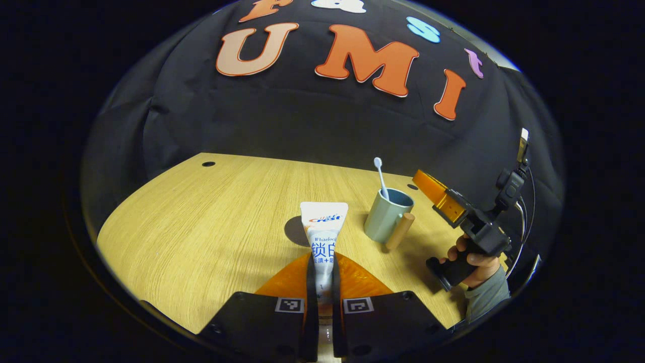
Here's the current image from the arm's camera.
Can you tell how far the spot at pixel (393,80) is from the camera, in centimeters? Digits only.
48
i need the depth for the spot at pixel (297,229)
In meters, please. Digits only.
0.34
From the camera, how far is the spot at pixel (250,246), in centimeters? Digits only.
27
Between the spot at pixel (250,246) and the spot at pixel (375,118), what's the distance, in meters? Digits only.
0.68
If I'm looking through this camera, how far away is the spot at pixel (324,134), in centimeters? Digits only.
65
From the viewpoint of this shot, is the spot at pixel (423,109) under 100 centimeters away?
Yep
